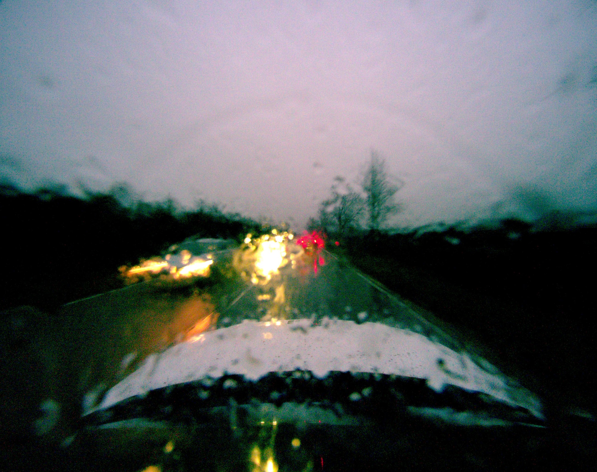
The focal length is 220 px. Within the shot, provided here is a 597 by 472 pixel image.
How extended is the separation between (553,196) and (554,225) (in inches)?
43.5

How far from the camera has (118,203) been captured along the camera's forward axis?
1306 centimetres

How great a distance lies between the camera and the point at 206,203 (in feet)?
98.9

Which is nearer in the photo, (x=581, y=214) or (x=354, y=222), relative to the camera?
(x=581, y=214)

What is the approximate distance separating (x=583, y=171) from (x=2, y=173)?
17128 millimetres

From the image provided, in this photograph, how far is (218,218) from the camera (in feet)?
87.2

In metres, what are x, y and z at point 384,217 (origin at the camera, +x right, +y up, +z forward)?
(7.45, 1.57, 20.30)

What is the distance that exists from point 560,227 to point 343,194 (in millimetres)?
30283

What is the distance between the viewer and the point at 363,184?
2005 cm

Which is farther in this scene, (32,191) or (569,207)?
(32,191)

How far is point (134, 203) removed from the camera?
14543 mm

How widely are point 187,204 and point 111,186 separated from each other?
817cm

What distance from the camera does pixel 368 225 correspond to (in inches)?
826

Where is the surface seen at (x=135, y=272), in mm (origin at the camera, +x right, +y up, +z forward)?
(-8104, -1797, 10849)

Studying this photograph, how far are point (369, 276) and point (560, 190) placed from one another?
5660 mm

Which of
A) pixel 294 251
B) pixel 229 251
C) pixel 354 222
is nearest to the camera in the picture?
pixel 229 251

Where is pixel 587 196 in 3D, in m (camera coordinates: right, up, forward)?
(6.12, 0.82, 4.79)

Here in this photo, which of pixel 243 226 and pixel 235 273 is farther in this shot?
pixel 243 226

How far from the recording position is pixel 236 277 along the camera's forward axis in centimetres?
835

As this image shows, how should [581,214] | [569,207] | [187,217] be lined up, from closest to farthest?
[581,214] < [569,207] < [187,217]

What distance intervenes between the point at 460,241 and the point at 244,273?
28.4 ft

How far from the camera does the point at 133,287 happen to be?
7138 millimetres

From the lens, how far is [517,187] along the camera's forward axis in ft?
21.5
